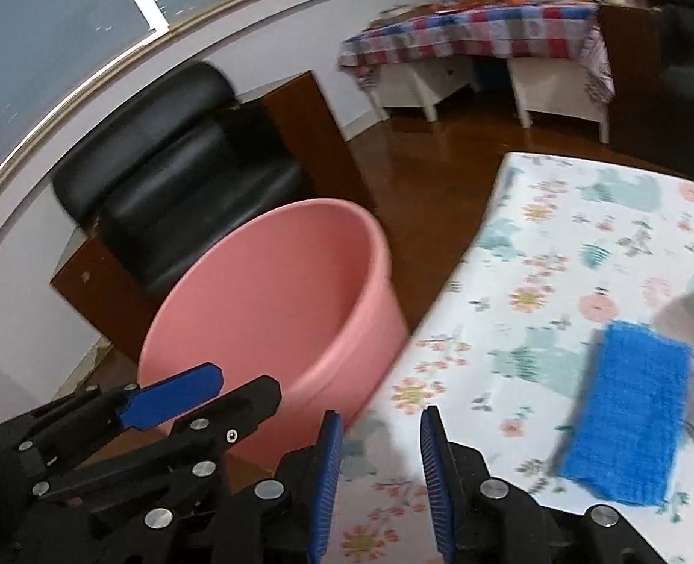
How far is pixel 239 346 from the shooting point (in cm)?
38.0

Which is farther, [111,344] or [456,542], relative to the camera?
[111,344]

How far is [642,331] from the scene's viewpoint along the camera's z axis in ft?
0.481

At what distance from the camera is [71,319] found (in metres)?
1.401

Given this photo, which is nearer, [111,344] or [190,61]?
[190,61]

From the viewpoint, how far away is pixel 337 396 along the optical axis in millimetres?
203

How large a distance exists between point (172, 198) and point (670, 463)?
142.9cm

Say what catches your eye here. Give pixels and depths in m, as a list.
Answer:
- blue sponge [629, 410]: 0.128 m
- floral tablecloth [559, 265]: 0.213 m

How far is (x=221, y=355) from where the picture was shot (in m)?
0.361

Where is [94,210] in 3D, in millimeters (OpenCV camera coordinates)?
(-943, -292, 1138)

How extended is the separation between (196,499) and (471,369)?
15.9 cm

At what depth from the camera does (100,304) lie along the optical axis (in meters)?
0.813

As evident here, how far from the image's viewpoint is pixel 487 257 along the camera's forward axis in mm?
236

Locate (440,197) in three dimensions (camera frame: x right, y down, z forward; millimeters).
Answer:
(312, -292, 1212)

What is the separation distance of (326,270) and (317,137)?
774mm

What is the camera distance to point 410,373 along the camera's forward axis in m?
0.199

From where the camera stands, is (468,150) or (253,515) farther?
(468,150)

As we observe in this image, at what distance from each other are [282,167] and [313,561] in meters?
1.054
